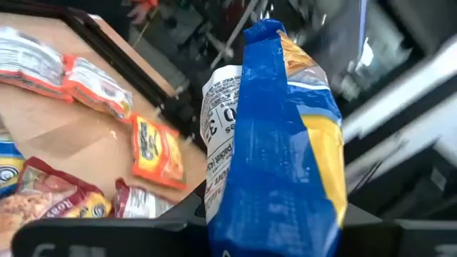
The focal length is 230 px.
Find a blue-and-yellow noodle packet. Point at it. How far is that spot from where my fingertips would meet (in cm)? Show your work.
Where the fingertips would meet: at (251, 171), depth ≈ 11.0 cm
Blue-and-yellow noodle packet: at (278, 218), depth ≈ 5.2 cm
Forward = object depth - fingertip depth = 5.2 - 11.0 = -5.8 cm
Right of the fingertips ≈ 0.1 cm
Down from the fingertips ≈ 0.1 cm
Total distance = √(forward² + right² + down²) = √((-5.8)² + 0.1² + 0.1²) = 5.8 cm
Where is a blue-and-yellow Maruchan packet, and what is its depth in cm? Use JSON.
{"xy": [11, 158], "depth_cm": 25.1}
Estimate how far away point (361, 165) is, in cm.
301.5
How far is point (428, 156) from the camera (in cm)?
257.1
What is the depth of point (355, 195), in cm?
278.2
